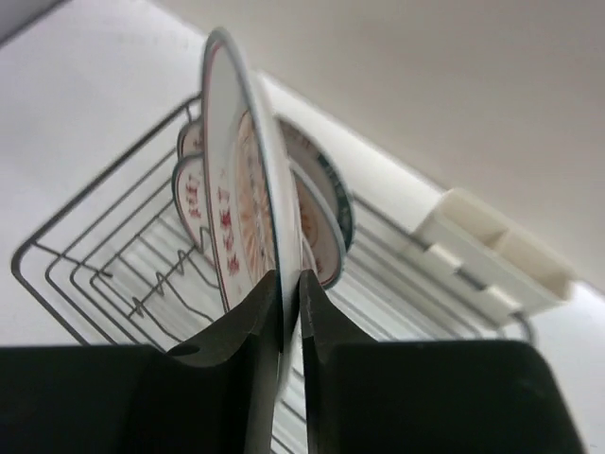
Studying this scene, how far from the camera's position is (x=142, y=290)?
0.427m

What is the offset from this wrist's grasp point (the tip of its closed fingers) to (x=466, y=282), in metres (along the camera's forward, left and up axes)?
(0.191, -0.153, -0.029)

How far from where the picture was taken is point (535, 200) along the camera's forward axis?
39.7cm

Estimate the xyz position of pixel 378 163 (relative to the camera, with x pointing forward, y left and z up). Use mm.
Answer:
(498, -99, 89)

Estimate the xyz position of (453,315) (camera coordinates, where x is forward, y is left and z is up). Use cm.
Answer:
(40.1, -16.1, -9.2)

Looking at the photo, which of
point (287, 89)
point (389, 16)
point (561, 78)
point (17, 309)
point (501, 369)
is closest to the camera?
point (501, 369)

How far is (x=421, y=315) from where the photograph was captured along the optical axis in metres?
0.427

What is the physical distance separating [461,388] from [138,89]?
58.9 cm

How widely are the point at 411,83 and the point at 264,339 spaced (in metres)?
0.362

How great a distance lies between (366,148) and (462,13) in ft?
0.727

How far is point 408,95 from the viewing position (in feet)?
1.308

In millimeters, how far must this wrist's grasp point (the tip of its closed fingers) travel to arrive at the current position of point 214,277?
305

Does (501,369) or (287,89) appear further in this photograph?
(287,89)

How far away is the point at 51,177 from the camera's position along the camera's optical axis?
471 mm

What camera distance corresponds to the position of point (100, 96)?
0.516 meters

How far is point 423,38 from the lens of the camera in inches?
13.25

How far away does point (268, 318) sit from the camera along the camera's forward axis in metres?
0.102

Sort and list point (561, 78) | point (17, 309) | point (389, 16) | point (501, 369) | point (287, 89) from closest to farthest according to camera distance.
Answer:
point (501, 369) → point (561, 78) → point (389, 16) → point (17, 309) → point (287, 89)

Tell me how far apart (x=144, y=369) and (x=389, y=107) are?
441 mm

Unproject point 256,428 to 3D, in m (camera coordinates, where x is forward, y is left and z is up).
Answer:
(0.084, 0.011, -0.045)

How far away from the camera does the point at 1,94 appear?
511mm

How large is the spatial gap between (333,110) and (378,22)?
6.38 inches

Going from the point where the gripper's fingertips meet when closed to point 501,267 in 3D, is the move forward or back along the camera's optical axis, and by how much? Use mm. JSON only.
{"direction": "forward", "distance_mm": 156}

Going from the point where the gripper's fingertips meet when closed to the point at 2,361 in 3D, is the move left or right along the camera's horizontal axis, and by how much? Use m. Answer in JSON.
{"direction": "left", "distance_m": 0.022}

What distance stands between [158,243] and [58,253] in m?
0.113

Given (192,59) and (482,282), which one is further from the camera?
(192,59)
